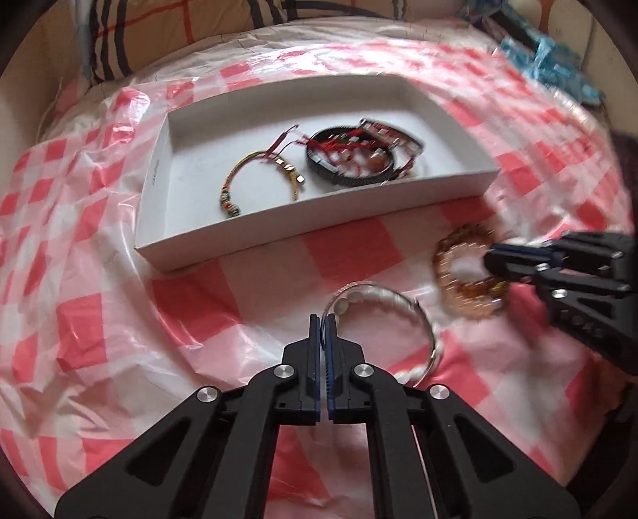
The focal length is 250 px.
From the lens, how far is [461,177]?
15.8cm

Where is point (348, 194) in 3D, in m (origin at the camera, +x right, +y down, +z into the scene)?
(0.018, -0.039, 0.142)

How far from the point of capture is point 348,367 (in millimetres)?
82

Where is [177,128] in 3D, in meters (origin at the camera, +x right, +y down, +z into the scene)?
(-0.155, -0.145, 0.212)

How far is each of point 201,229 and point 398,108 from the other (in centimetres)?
26.3

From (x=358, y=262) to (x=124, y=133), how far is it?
399mm

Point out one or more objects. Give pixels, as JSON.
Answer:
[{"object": "silver-and-white-bead bangle", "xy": [419, 315]}]

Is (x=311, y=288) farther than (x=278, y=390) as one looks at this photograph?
Yes

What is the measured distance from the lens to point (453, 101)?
24.9cm

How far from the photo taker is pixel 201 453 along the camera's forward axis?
0.143 ft

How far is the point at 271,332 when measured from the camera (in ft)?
0.451

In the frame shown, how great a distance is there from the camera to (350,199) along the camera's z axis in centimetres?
14.7

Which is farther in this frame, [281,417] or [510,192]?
[510,192]

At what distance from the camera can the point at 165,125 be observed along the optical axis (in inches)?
7.57

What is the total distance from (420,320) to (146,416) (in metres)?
0.183

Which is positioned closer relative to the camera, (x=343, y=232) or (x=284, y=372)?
(x=284, y=372)

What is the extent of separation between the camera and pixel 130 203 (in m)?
0.170

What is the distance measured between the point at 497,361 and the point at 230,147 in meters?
0.279
